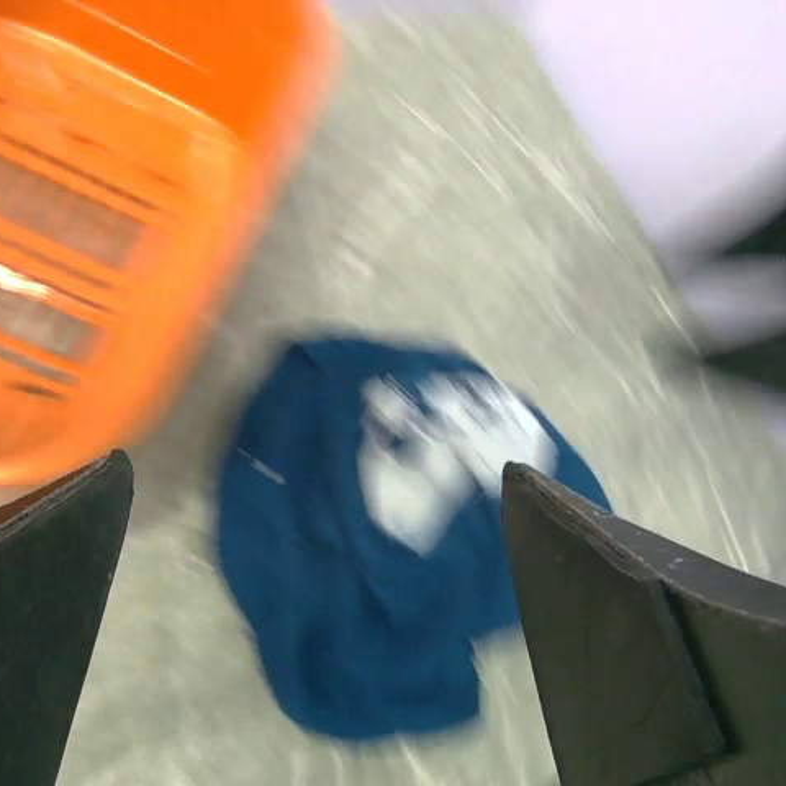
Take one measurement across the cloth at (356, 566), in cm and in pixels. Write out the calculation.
Physical size ≈ 28.7 cm
Edges: (275, 696), (481, 369)
Size in pixels = √((481 − 275)² + (696 − 369)²) = 386 px
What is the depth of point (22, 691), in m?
0.10
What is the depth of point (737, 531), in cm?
60.8
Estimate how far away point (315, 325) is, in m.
0.53
